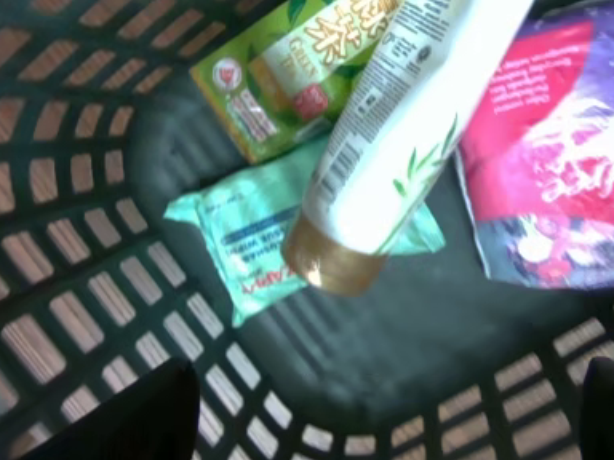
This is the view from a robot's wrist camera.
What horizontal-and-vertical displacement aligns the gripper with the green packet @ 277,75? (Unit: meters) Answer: Left by 0.047 metres, then up by 0.020 metres
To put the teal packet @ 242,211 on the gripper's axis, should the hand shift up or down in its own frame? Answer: Down
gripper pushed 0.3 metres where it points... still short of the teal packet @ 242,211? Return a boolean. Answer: False
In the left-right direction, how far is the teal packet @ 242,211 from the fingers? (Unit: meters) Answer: Left by 0.072 metres
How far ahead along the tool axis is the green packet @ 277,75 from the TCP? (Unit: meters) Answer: 0.169 metres
